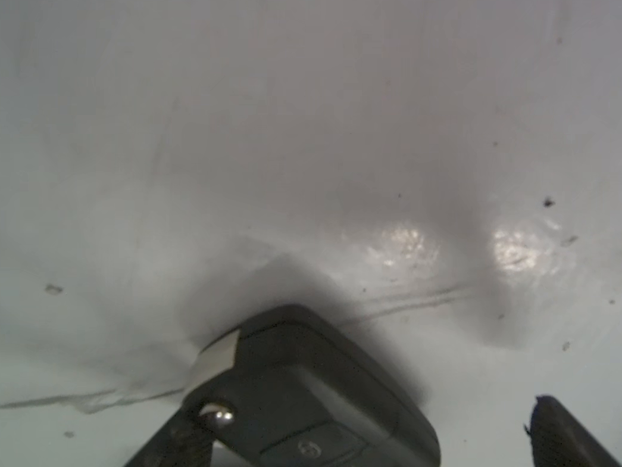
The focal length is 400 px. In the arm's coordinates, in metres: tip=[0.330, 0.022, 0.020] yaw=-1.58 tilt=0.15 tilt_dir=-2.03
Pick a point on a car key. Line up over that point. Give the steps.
Car key: pixel (297, 401)
Spot straight below the gripper: (359, 413)
Offset right in the image ≈ -0.013 m
Offset up in the image ≈ 0.018 m
Image right, in the arm's axes = (cos(yaw), sin(yaw)) = (cos(-1.58), sin(-1.58)) = (-0.009, -1.000)
Image up, in the arm's axes = (-sin(yaw), cos(yaw)) = (1.000, -0.009)
Move = offset right · image right + offset up · image up = -0.013 · (-0.009, -1.000) + 0.018 · (1.000, -0.009) = (0.018, 0.013) m
Goal = tip + move = (0.330, 0.022) + (0.018, 0.013) = (0.348, 0.035) m
Length of the move = √(0.018² + 0.013²) = 0.022 m
Lined up to begin with (within 0.02 m)? 0.022 ≥ 0.02, so no
